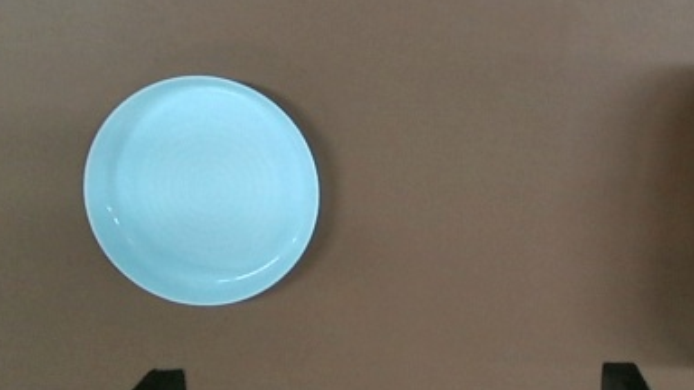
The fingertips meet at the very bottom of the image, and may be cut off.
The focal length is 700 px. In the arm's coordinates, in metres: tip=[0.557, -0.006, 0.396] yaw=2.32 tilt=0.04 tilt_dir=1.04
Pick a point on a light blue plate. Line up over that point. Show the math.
Light blue plate: pixel (203, 194)
Where the gripper would land: (425, 132)
Gap right in the picture ~ -0.182 m
Gap up in the picture ~ -0.047 m
Picture right, in the arm's axes = (cos(yaw), sin(yaw)) = (cos(2.32), sin(2.32)) = (-0.681, 0.732)
Picture up, in the arm's axes = (-sin(yaw), cos(yaw)) = (-0.732, -0.681)
Move = gap right * picture right + gap up * picture up = -0.182 * (-0.681, 0.732) + (-0.047) * (-0.732, -0.681) = (0.158, -0.101) m
Target = tip + move = (0.557, -0.006) + (0.158, -0.101) = (0.715, -0.107) m
Length of the move = sqrt(0.158**2 + (-0.101)**2) = 0.188 m
Already lined up (within 0.02 m)? 0.188 >= 0.02, so no
